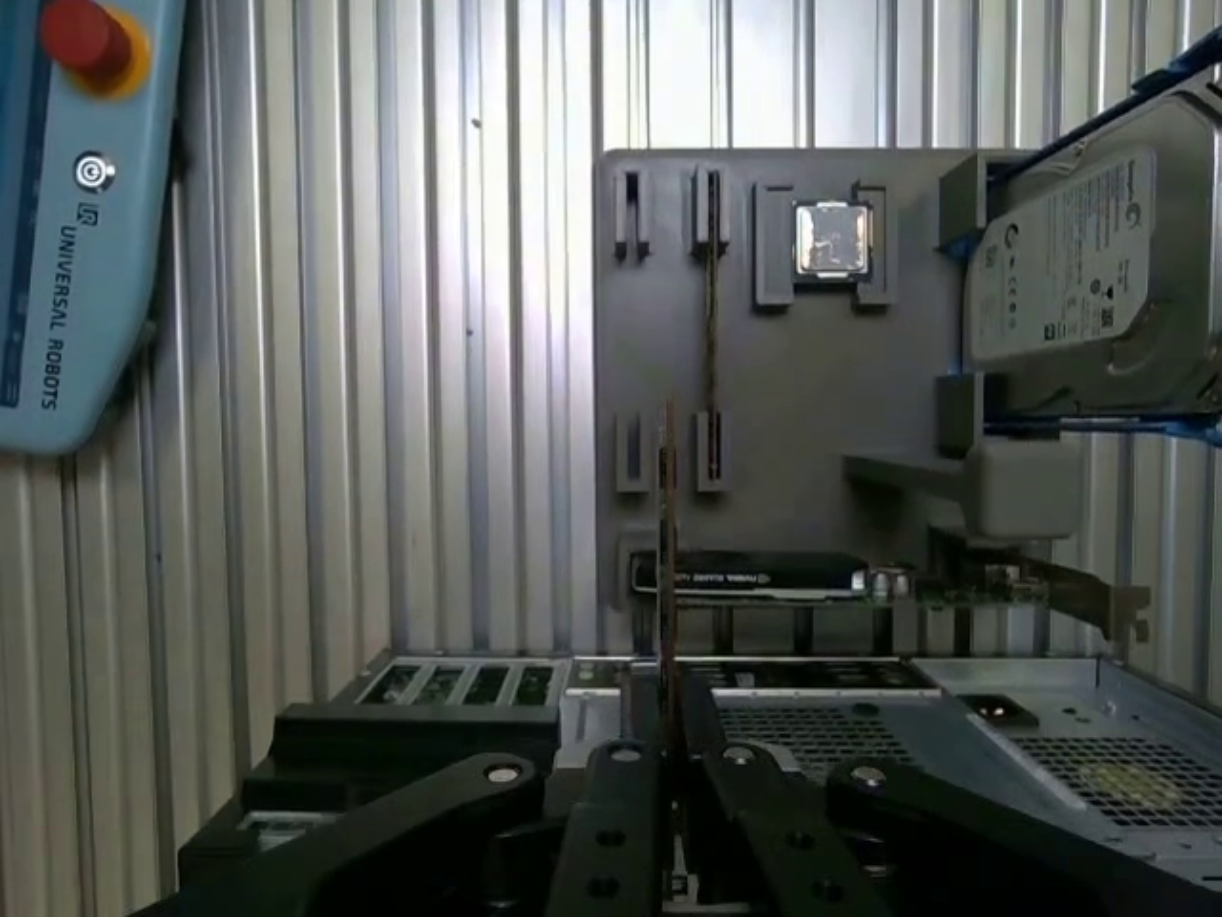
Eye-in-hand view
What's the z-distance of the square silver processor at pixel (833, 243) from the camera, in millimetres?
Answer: 339
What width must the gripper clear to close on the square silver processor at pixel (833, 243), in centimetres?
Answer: 3.5
